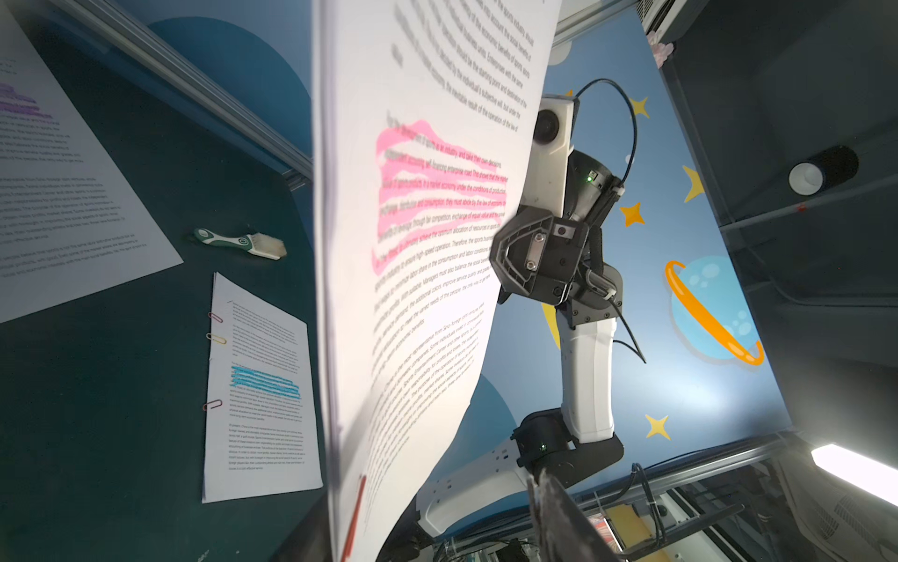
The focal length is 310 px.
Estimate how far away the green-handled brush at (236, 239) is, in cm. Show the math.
Actual size ≈ 16.4 cm
Edge pixels: (194, 230), (286, 251)
Size in pixels = sqrt((286 - 194)^2 + (251 - 230)^2) = 94 px
Depth = focal length * actual size / size in pixels = 310 * 16.4 / 94 = 54.1 cm
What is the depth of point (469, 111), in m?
0.112
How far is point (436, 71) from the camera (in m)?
0.085
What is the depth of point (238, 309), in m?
0.487
